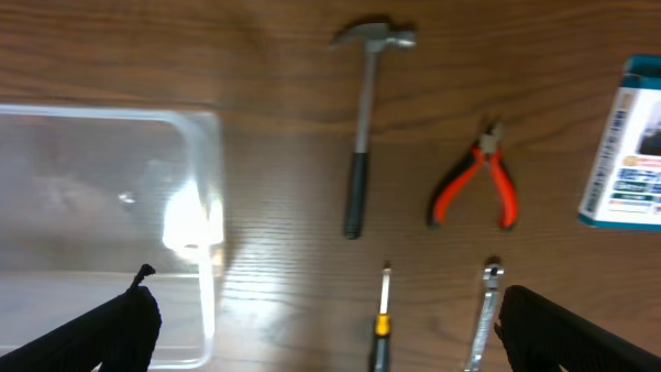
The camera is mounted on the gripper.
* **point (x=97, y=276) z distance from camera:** 340 mm.
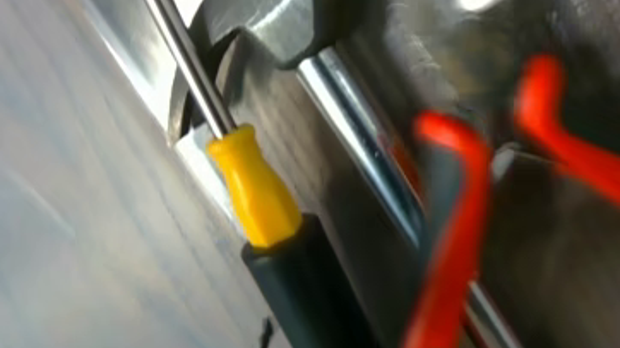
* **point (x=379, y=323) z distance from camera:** 139 mm.
